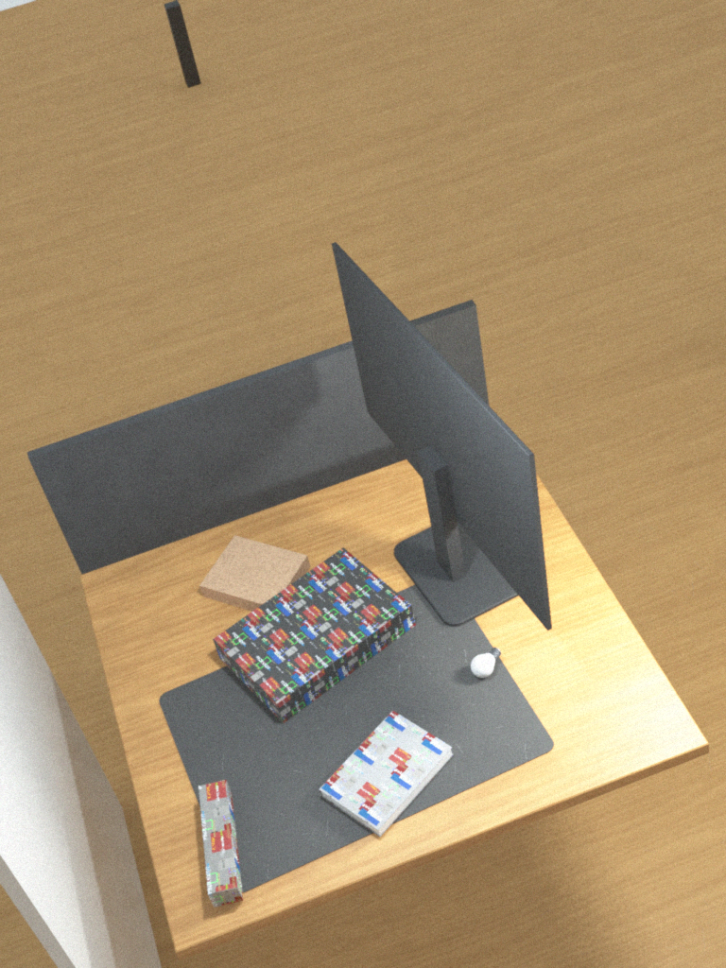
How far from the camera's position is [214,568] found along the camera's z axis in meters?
2.487

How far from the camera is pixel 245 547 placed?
2510mm

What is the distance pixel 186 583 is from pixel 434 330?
654 mm

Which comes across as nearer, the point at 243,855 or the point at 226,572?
the point at 243,855

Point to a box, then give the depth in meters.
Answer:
[252, 573], 2.464 meters

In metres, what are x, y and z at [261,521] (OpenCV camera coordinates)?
(-0.187, 0.069, 2.595)

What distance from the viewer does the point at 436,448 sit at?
88.24 inches

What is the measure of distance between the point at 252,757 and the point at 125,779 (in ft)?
3.234

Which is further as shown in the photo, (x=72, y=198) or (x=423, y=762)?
(x=72, y=198)

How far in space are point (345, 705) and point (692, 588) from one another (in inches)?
49.40

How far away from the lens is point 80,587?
355.3 cm

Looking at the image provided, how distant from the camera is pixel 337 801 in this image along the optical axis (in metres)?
2.124

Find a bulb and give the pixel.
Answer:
[485,663]

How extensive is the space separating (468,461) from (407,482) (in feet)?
1.618

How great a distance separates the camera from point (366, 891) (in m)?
2.836

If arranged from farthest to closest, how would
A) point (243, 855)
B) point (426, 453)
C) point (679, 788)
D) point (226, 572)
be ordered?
point (679, 788) → point (226, 572) → point (426, 453) → point (243, 855)

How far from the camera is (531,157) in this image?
4576 millimetres

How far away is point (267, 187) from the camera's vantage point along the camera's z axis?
4.701 meters

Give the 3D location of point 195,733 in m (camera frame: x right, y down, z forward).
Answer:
(-0.271, 0.403, 2.280)
